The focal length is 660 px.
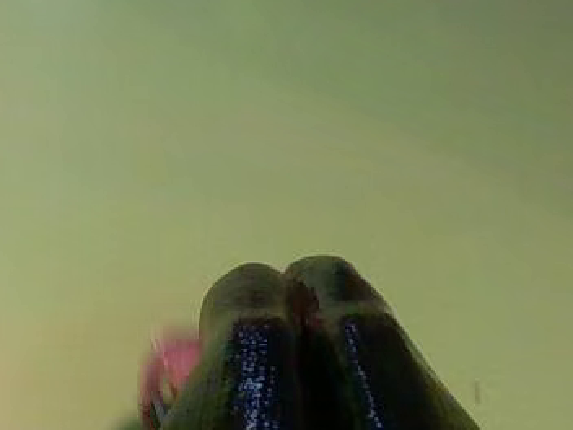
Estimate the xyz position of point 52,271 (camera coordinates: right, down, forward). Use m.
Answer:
(-0.041, 0.010, 0.112)

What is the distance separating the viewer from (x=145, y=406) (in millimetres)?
103

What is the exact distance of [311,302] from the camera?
7.9cm

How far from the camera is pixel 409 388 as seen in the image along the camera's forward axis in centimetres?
6.3

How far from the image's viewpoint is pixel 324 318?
0.073 metres

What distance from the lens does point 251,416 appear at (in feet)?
0.196

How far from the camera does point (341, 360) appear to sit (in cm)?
6.7

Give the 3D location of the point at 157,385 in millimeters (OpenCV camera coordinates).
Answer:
(-21, 28, 105)

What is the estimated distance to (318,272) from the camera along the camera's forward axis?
9.0 cm

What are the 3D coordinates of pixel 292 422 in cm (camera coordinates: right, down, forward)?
(0.0, 1.9, 6.1)

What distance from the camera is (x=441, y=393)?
67mm

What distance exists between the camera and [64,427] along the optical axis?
99 mm
